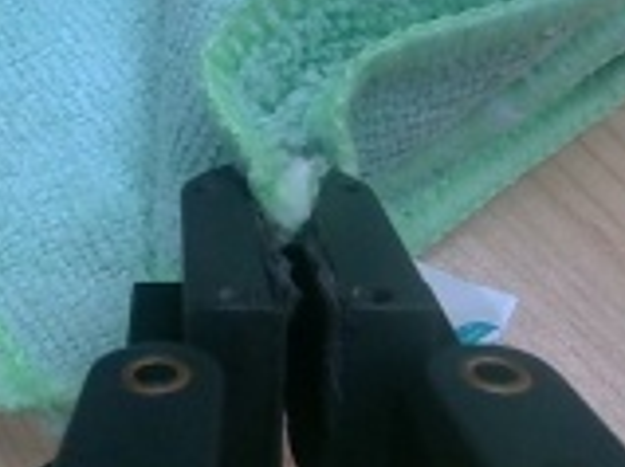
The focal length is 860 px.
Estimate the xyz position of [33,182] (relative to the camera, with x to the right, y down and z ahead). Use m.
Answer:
(-0.035, -0.006, 0.103)

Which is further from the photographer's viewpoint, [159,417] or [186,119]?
[186,119]

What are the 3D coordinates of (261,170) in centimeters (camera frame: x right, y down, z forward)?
(-0.6, -0.7, 9.4)

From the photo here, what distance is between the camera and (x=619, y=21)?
113 millimetres

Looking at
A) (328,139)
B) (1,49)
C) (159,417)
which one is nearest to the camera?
(159,417)

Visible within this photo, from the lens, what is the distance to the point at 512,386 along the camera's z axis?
7.1 centimetres

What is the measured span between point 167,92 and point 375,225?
0.109ft

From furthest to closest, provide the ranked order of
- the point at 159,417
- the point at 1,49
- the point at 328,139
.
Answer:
the point at 1,49 → the point at 328,139 → the point at 159,417

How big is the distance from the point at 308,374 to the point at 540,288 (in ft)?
0.184

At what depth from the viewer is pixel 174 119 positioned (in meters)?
0.100

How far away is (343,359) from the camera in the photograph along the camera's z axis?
0.075 m

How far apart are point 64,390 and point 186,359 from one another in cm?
2.9

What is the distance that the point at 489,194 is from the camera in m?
0.116

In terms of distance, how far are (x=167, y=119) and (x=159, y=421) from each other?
4.8 cm

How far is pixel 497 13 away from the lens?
0.096 metres

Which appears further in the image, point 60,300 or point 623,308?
point 623,308

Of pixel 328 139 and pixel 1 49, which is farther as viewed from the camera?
pixel 1 49

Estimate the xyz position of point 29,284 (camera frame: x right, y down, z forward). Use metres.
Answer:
(-0.033, 0.006, 0.097)

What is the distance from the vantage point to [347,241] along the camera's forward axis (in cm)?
8.5

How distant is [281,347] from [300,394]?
0.010 m

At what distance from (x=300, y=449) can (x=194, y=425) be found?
23 millimetres

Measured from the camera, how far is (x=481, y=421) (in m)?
0.066

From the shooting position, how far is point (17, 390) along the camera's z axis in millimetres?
93
